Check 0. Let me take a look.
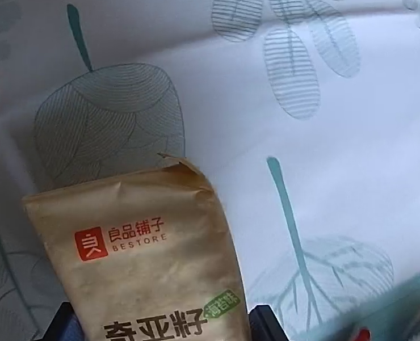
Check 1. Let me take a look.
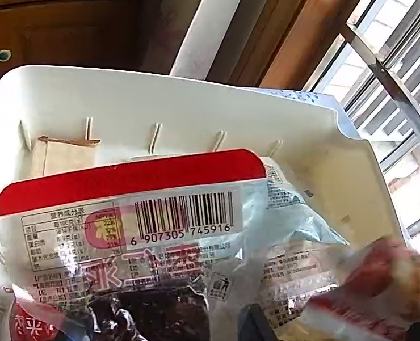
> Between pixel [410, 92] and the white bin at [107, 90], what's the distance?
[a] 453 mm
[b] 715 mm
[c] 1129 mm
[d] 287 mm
[a]
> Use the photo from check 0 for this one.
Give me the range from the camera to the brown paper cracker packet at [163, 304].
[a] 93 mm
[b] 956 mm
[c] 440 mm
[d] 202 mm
[a]
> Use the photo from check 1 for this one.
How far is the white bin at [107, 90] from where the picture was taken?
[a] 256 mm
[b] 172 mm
[a]
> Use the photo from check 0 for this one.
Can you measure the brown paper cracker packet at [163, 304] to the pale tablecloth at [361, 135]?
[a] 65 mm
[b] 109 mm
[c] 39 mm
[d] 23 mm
[b]
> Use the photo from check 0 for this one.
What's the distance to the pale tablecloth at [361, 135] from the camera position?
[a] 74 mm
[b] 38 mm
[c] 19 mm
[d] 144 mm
[d]
